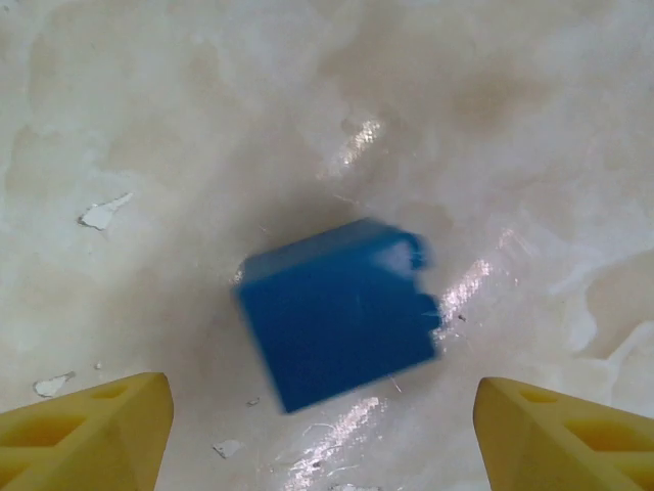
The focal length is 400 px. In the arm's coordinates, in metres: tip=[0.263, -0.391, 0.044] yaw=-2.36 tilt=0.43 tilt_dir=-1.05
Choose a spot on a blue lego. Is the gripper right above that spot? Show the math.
Blue lego: pixel (337, 311)
Going straight down, the gripper lands at: (321, 389)
Offset right in the image ≈ 0.004 m
Offset up in the image ≈ 0.020 m
Image right, in the arm's axes = (cos(yaw), sin(yaw)) = (cos(-2.36), sin(-2.36)) = (-0.710, -0.704)
Image up, in the arm's axes = (-sin(yaw), cos(yaw)) = (0.704, -0.710)
Move = offset right × image right + offset up × image up = 0.004 × (-0.710, -0.704) + 0.020 × (0.704, -0.710) = (0.011, -0.017) m
Goal = tip + move = (0.263, -0.391) + (0.011, -0.017) = (0.274, -0.408) m
Distance to move = √(0.011² + (-0.017)²) = 0.02025 m
Lined up (within 0.02 m)? 0.02025 ≥ 0.02, so no
